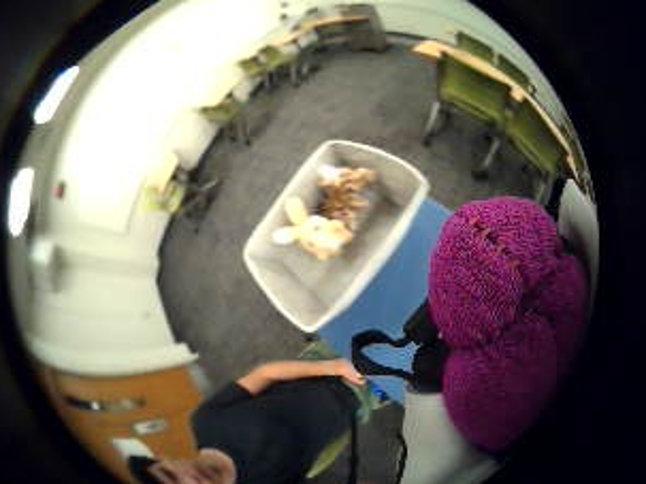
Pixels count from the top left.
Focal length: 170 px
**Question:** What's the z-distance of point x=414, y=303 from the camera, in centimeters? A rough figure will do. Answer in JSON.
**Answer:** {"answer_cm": 39}

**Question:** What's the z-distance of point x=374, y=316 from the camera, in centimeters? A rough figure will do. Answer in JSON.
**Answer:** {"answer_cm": 41}

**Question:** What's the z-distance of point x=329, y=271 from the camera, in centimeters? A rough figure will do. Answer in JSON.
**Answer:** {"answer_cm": 42}

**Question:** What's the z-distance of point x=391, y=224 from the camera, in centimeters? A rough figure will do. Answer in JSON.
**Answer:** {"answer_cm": 40}

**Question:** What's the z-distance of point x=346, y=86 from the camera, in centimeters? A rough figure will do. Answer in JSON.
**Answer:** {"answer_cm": 146}

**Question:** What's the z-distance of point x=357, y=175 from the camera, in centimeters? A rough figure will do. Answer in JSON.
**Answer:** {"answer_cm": 33}

